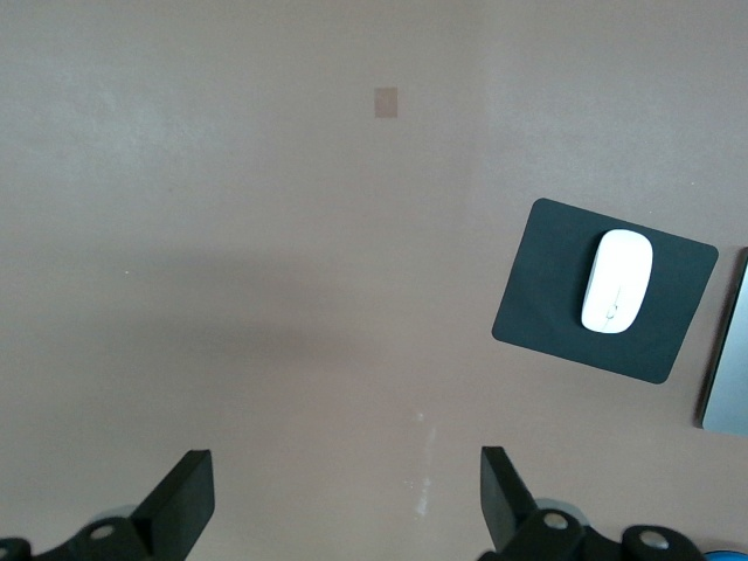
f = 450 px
The mouse width?
1. 3.2 cm 2. 5.9 cm 3. 1.7 cm 4. 11.1 cm
2.
From the image, estimate how long the mouse really is.
1. 18.3 cm 2. 11.2 cm 3. 4.2 cm 4. 6.8 cm
2.
Depth estimate for the mouse, please.
1. 29.6 cm 2. 47.1 cm 3. 11.7 cm 4. 18.6 cm
2.
